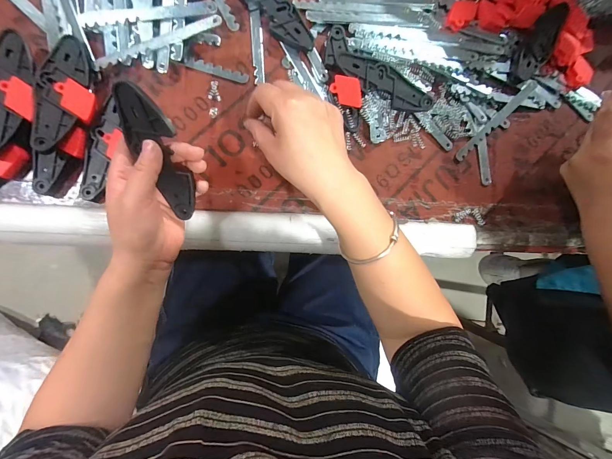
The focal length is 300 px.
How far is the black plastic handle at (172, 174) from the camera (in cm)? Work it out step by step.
Edge pixels: (127, 80), (185, 221)
True span: about 13.9 cm
Apparent span = sqrt((185 - 127)^2 + (221 - 80)^2) = 152 px
Distance from the camera = focal length * true span / apparent span = 300 * 13.9 / 152 = 27.4 cm
